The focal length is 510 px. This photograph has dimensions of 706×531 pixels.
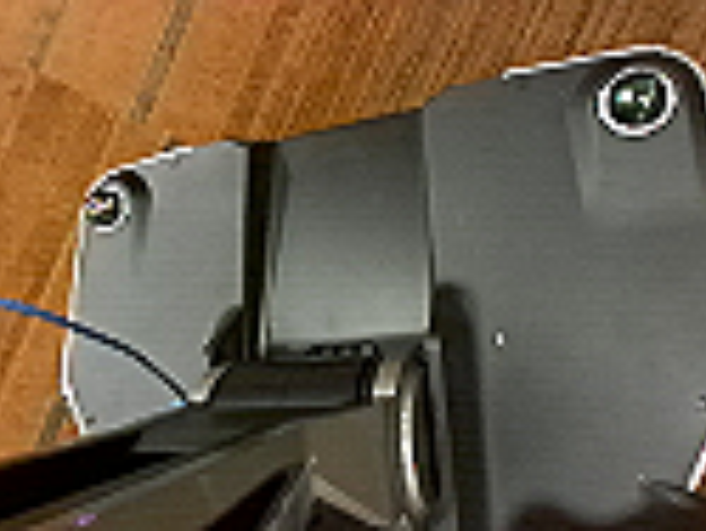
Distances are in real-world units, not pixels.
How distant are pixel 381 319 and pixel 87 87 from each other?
31.14 inches

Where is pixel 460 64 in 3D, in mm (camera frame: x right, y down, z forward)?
(151, -282, 706)

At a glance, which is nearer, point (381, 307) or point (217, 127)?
point (381, 307)

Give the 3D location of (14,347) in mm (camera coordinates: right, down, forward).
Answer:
(-633, 154, 1012)

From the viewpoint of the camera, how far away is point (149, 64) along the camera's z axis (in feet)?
3.007

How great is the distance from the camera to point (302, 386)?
34.2 centimetres

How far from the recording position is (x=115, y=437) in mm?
247

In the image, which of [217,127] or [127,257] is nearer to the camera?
[127,257]

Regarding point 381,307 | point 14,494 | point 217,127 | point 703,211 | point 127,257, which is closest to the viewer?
point 14,494

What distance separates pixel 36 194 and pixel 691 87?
1.060 metres

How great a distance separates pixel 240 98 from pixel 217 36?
113 millimetres

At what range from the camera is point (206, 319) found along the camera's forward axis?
0.524 meters

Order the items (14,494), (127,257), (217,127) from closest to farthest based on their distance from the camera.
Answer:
(14,494)
(127,257)
(217,127)

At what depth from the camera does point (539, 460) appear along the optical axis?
371mm

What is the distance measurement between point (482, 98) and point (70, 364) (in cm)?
51.0

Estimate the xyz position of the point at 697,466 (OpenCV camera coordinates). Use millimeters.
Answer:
(237, 139, 333)

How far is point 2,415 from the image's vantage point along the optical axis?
3.286ft

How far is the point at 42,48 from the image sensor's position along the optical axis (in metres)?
0.973

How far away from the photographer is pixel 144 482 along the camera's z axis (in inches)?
6.97

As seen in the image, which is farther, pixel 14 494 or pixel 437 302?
pixel 437 302

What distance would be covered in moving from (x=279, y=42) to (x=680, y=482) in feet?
2.523

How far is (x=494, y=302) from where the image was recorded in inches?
15.95

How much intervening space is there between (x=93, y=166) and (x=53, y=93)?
0.499 ft
